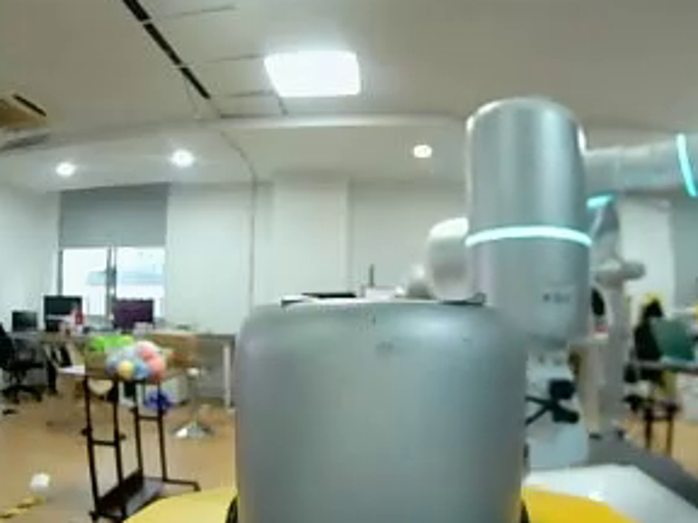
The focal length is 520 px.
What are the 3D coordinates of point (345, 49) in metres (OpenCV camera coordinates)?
(-0.039, -1.350, 3.076)

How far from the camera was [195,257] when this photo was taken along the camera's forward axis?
5.505 metres

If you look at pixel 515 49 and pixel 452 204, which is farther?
pixel 452 204

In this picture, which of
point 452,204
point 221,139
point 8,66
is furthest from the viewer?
point 452,204

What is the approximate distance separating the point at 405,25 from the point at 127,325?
14.556ft

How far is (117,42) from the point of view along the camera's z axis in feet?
8.977

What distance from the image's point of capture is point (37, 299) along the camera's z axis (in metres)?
5.534

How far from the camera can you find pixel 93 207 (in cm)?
562.4

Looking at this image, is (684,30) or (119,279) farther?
(119,279)

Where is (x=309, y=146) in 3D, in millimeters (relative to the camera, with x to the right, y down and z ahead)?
(-376, -1063, 4663)

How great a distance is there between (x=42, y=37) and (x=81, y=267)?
3.648 meters

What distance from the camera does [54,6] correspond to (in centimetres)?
221.5

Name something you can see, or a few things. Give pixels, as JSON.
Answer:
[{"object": "probe", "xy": [376, 475]}]

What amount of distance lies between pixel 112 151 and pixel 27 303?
2390 mm

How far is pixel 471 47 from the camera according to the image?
2997mm

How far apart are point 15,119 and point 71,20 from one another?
1803 mm

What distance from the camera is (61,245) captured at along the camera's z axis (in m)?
5.634

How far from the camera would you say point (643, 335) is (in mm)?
2541
